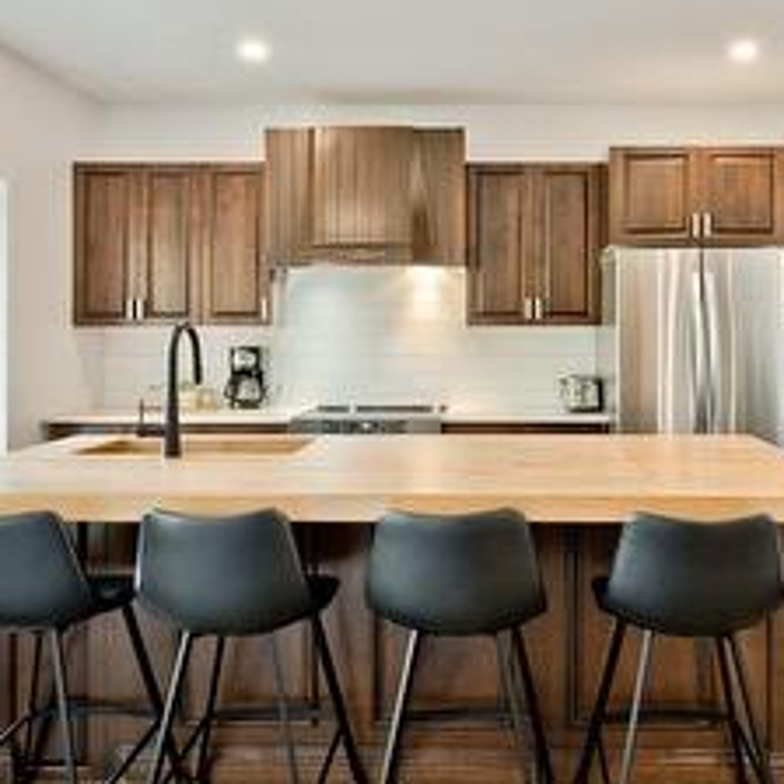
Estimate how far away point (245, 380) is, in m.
5.381
